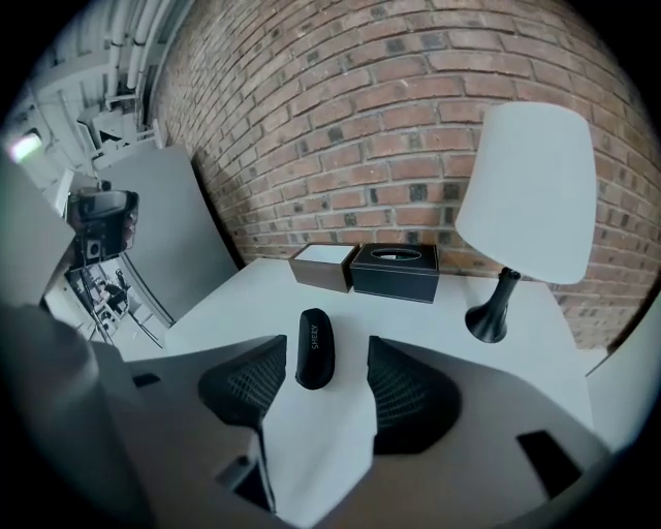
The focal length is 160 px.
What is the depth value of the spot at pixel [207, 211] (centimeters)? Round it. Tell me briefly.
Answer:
Roughly 73 cm from the viewpoint.
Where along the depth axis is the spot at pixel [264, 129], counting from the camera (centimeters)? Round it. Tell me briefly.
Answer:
Roughly 40 cm from the viewpoint.
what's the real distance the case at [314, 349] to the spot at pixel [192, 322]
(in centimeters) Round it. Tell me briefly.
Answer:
That's roughly 57 cm.
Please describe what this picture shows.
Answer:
The picture is a wide-angle view from a gripper over a white surface set against a brick wall, with several objects arranged on the surface and part of a room visible to the left.
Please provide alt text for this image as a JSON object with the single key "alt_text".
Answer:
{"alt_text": "Fisheye view of a gripper above a white tabletop holding a dark case, two boxes and a lamp, beside a brick wall."}
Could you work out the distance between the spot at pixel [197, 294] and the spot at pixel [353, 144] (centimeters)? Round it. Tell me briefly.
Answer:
Close to 102 cm.
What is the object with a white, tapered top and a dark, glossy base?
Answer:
A table lamp
